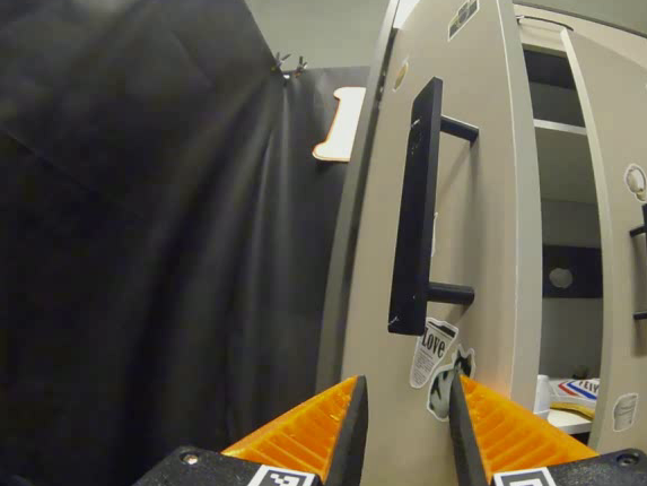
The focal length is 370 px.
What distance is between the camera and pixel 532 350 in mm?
117

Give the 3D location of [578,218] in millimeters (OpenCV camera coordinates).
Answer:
(492, -48, 575)

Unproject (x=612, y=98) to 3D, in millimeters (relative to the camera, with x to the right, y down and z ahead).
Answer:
(337, -197, 297)

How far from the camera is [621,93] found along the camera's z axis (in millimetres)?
301

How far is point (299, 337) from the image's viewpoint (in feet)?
2.692

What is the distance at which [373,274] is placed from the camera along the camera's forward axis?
0.964ft

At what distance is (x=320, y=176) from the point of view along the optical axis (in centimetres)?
96.0

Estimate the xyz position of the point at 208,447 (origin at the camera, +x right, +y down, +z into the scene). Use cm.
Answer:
(-32.4, 56.9, 73.9)

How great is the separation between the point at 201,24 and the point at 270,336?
0.822m

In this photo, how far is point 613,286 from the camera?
241 mm

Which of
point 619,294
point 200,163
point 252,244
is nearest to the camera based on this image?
point 619,294

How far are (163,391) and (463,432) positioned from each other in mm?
761

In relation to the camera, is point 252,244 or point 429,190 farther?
point 252,244

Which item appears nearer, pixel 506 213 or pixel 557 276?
pixel 506 213

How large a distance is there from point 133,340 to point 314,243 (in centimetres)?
50.3

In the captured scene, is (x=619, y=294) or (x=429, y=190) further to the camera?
(x=619, y=294)

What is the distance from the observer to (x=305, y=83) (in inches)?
43.14

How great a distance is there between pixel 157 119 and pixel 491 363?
0.705 m

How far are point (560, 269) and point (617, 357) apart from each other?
0.389 m

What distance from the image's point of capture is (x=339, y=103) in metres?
1.006

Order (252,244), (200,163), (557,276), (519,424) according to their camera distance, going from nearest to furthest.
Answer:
(519,424) < (557,276) < (200,163) < (252,244)

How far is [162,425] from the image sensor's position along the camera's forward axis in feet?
2.091

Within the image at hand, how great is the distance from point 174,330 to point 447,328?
712 millimetres
